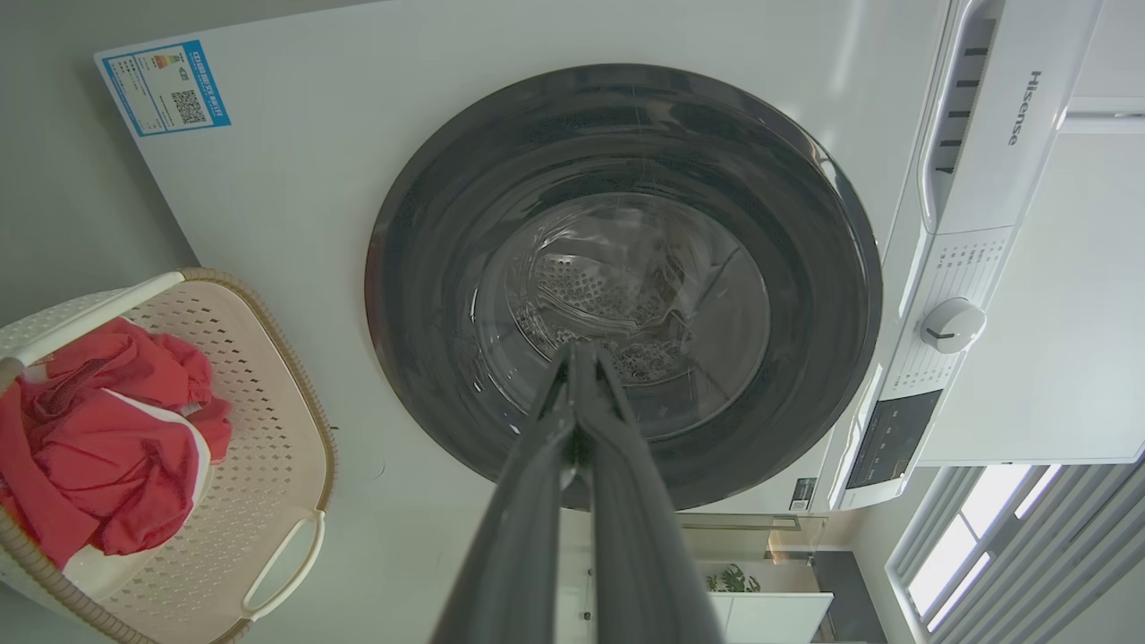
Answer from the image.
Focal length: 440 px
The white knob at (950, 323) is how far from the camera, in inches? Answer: 16.7
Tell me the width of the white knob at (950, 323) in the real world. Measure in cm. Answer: 5.1
